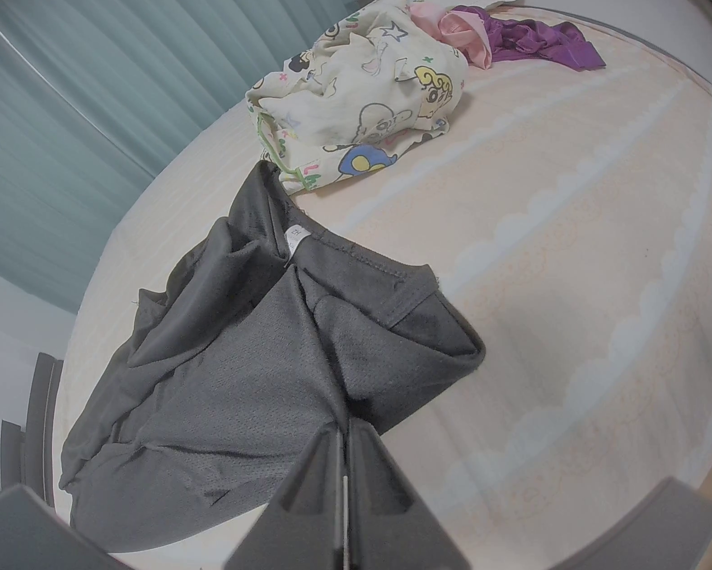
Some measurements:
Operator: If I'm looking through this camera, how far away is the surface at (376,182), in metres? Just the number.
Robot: 0.168
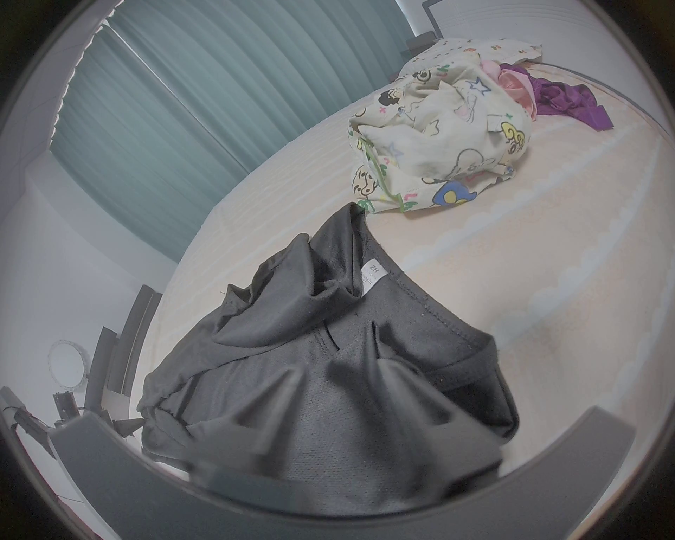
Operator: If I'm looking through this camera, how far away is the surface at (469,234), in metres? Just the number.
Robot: 0.123
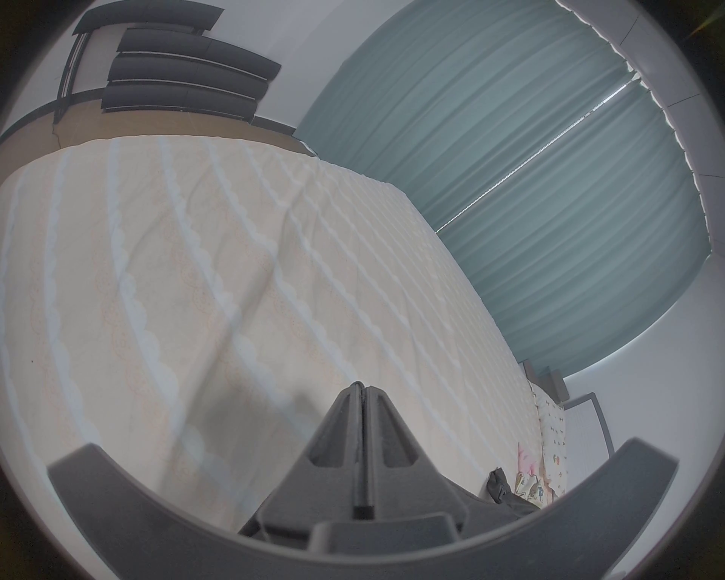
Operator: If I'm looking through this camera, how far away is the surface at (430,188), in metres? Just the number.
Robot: 1.293
